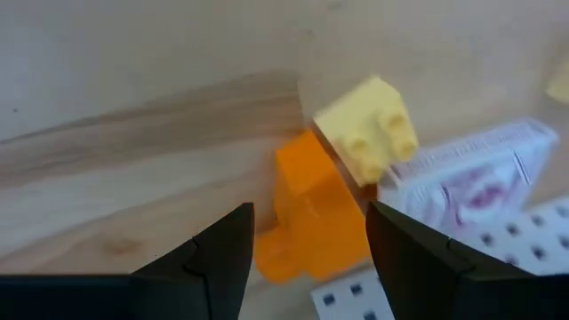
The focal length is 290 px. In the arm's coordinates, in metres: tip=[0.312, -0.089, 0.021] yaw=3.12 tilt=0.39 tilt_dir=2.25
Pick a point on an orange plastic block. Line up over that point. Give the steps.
Orange plastic block: at (315, 244)
Where the gripper would land: (311, 208)
Gap right in the image ≈ 0.001 m
Gap up in the image ≈ -0.020 m
Image right, in the arm's axes = (cos(yaw), sin(yaw)) = (cos(3.12), sin(3.12)) = (-1.000, 0.022)
Image up, in the arm's axes = (-sin(yaw), cos(yaw)) = (-0.022, -1.000)
Move = gap right × image right + gap up × image up = 0.001 × (-1.000, 0.022) + (-0.020) × (-0.022, -1.000) = (-0.001, 0.020) m
Goal = tip + move = (0.312, -0.089) + (-0.001, 0.020) = (0.311, -0.069) m
Distance to move = √((-0.001)² + 0.020²) = 0.02002 m
Lined up already (within 0.02 m)? 0.02002 ≥ 0.02, so no
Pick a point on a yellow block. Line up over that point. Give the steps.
Yellow block: at (364, 124)
Where the gripper would land: (311, 208)
Gap right in the image ≈ 0.022 m
Gap up in the image ≈ 0.027 m
Image right, in the arm's axes = (cos(yaw), sin(yaw)) = (cos(3.12), sin(3.12)) = (-1.000, 0.022)
Image up, in the arm's axes = (-sin(yaw), cos(yaw)) = (-0.022, -1.000)
Move = gap right × image right + gap up × image up = 0.022 × (-1.000, 0.022) + 0.027 × (-0.022, -1.000) = (-0.023, -0.027) m
Goal = tip + move = (0.312, -0.089) + (-0.023, -0.027) = (0.289, -0.116) m
Distance to move = √((-0.023)² + (-0.027)²) = 0.035 m
Lined up already (within 0.02 m)? 0.035 ≥ 0.02, so no
